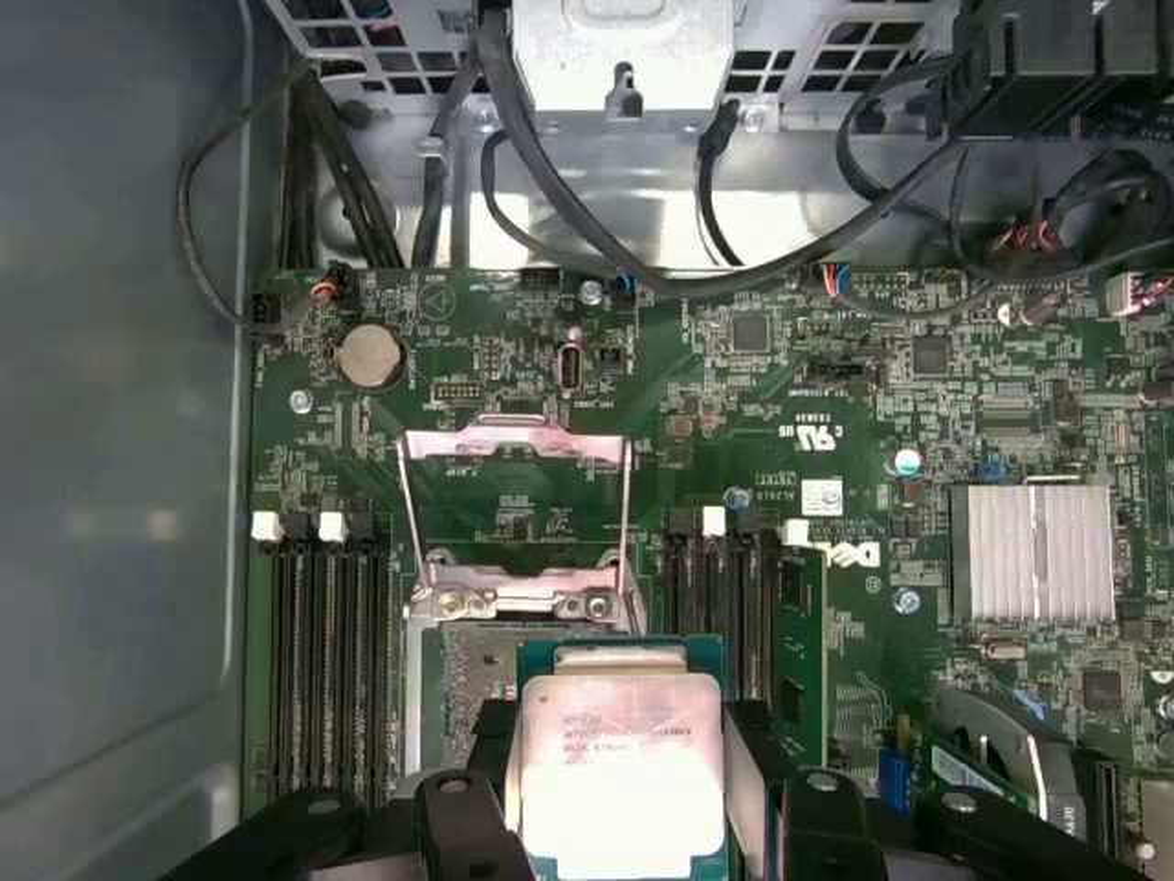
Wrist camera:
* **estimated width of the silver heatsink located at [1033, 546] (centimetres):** 5
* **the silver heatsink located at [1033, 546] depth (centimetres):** 22
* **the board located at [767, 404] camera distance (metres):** 0.23
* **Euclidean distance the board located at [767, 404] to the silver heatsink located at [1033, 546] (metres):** 0.09
